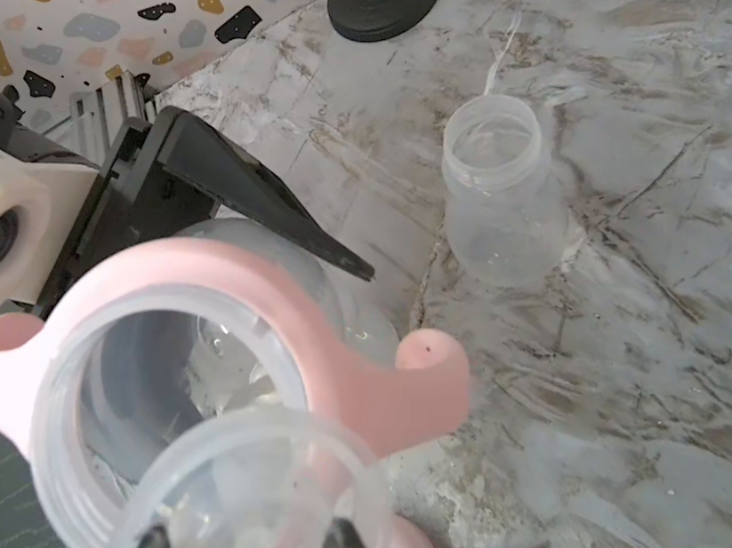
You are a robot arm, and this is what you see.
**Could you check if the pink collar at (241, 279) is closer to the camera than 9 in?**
Yep.

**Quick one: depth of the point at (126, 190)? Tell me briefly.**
I'd say 7.9 in.

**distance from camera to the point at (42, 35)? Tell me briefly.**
The camera is 23.7 in from the point at (42, 35).

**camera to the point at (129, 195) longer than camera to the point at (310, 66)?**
Nope.

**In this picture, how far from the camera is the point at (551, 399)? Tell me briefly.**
Depth: 16.9 in.

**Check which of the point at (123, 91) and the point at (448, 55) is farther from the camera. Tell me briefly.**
The more distant is the point at (123, 91).

